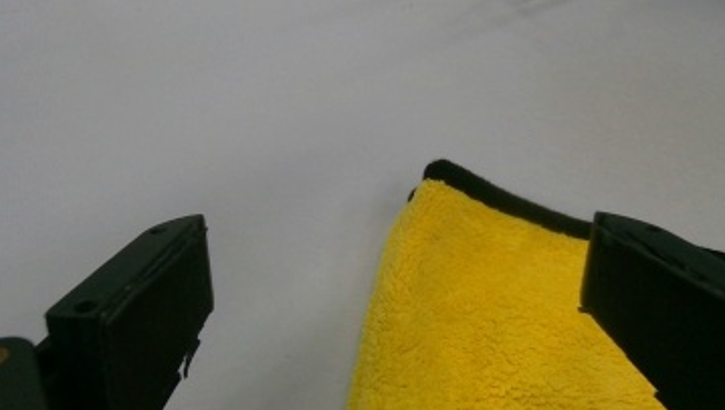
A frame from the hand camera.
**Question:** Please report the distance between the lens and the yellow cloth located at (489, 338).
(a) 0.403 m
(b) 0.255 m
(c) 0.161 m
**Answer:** (c)

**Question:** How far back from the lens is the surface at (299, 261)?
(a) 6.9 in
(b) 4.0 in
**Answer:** (a)

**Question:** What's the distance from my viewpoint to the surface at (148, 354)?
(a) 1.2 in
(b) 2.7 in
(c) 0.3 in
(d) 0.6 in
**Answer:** (b)

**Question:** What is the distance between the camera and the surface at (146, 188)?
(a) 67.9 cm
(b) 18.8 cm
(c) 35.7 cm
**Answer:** (b)

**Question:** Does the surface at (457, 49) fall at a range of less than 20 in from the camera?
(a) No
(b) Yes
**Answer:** (b)

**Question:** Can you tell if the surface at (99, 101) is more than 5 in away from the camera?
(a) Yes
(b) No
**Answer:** (a)

